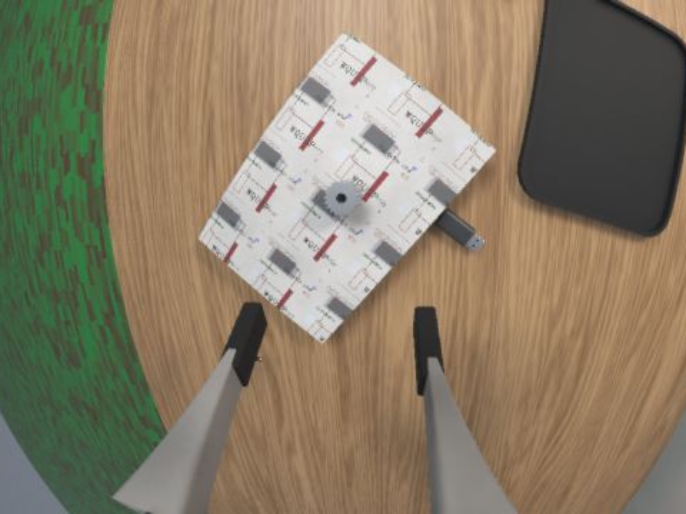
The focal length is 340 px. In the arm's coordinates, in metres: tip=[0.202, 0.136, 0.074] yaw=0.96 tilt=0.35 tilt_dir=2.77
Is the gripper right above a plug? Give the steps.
Plug: at (459, 230)
Going straight down, the gripper lands at: (371, 249)
Error right in the image: about 0.067 m
Error up in the image: about 0.013 m
Image right, in the arm's axes = (cos(yaw), sin(yaw)) = (cos(0.96), sin(0.96)) = (0.574, 0.819)
Image up, in the arm's axes = (-sin(yaw), cos(yaw)) = (-0.819, 0.574)
Move = error right * image right + error up * image up = 0.067 * (0.574, 0.819) + 0.013 * (-0.819, 0.574) = (0.028, 0.062) m
Goal = tip + move = (0.202, 0.136) + (0.028, 0.062) = (0.230, 0.198) m
Length of the move = sqrt(0.028^2 + 0.062^2) = 0.068 m
Lined up (within 0.02 m)? 0.068 >= 0.02, so no
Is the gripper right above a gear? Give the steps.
Gear: at (336, 199)
Going straight down, the gripper lands at: (371, 249)
Error right in the image: about -0.020 m
Error up in the image: about 0.039 m
Image right, in the arm's axes = (cos(yaw), sin(yaw)) = (cos(0.96), sin(0.96)) = (0.574, 0.819)
Image up, in the arm's axes = (-sin(yaw), cos(yaw)) = (-0.819, 0.574)
Move = error right * image right + error up * image up = -0.020 * (0.574, 0.819) + 0.039 * (-0.819, 0.574) = (-0.043, 0.006) m
Goal = tip + move = (0.202, 0.136) + (-0.043, 0.006) = (0.159, 0.142) m
Length of the move = sqrt((-0.043)^2 + 0.006^2) = 0.043 m
Lined up (within 0.02 m)? 0.043 >= 0.02, so no
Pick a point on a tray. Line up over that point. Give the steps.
Tray: at (608, 114)
Going straight down, the gripper lands at: (371, 249)
Error right in the image: about 0.195 m
Error up in the image: about 0.117 m
Image right, in the arm's axes = (cos(yaw), sin(yaw)) = (cos(0.96), sin(0.96)) = (0.574, 0.819)
Image up, in the arm's axes = (-sin(yaw), cos(yaw)) = (-0.819, 0.574)
Move = error right * image right + error up * image up = 0.195 * (0.574, 0.819) + 0.117 * (-0.819, 0.574) = (0.016, 0.227) m
Goal = tip + move = (0.202, 0.136) + (0.016, 0.227) = (0.218, 0.363) m
Length of the move = sqrt(0.016^2 + 0.227^2) = 0.228 m
Lined up before moving (within 0.02 m)? 0.228 >= 0.02, so no
